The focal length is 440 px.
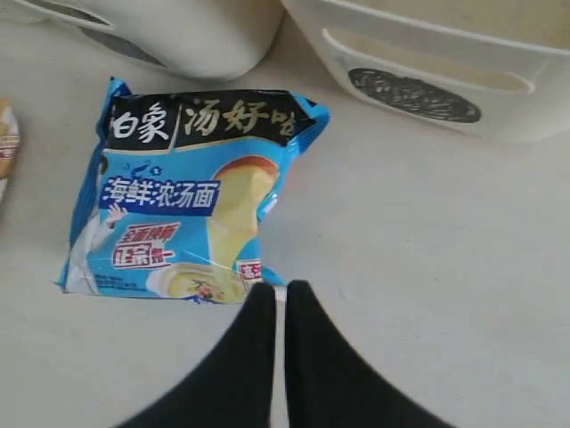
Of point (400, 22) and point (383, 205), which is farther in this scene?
point (383, 205)

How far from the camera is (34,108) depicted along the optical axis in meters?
0.36

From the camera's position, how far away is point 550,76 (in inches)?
5.13

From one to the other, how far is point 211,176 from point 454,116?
0.13m

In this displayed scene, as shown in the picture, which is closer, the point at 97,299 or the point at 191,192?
the point at 191,192

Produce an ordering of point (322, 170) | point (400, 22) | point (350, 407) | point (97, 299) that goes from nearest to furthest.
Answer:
point (350, 407) → point (400, 22) → point (322, 170) → point (97, 299)

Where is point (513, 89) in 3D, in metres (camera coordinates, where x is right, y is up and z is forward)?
(0.087, 0.040, 0.168)

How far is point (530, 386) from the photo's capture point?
0.23 metres

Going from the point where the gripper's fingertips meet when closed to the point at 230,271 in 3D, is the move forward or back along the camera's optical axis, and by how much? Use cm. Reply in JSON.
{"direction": "forward", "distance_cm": 10.9}

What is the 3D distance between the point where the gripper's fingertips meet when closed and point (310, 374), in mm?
46

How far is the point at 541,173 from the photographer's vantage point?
0.801ft

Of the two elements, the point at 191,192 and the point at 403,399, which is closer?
the point at 403,399

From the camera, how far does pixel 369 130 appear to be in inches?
10.97

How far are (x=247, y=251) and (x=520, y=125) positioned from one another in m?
0.14

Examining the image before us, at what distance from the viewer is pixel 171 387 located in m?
0.30

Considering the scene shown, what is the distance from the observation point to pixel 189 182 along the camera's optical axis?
0.26 m

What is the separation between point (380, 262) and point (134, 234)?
146 mm

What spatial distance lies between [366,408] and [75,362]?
318 millimetres

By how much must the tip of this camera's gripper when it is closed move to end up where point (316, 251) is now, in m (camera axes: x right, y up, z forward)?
(0.021, -0.003, 0.158)

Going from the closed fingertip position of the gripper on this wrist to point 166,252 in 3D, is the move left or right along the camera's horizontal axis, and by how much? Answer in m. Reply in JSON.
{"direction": "left", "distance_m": 0.064}

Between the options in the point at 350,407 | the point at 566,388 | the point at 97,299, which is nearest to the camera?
the point at 350,407

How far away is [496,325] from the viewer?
0.24 meters

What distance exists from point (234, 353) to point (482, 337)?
0.20 meters

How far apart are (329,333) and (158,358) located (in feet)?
0.81

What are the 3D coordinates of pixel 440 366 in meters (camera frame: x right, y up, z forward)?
(0.087, -0.094, 0.246)

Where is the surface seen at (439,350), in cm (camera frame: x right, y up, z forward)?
(8.7, -8.7, 24.7)

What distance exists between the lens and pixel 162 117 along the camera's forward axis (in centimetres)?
27.9
